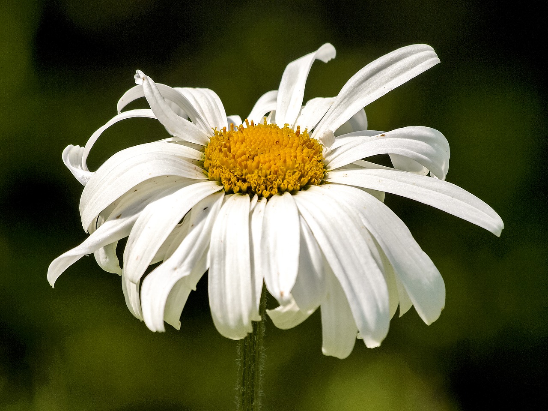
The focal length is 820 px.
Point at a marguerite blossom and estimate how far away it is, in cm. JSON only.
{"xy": [271, 205], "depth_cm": 13.5}
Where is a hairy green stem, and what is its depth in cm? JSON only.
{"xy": [252, 364], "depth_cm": 14.0}
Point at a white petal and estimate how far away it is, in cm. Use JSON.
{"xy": [424, 193], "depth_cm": 13.6}
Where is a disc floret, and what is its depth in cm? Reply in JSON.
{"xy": [264, 160], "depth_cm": 14.3}
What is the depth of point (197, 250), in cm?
12.9
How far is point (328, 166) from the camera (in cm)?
14.9
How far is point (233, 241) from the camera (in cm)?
12.8
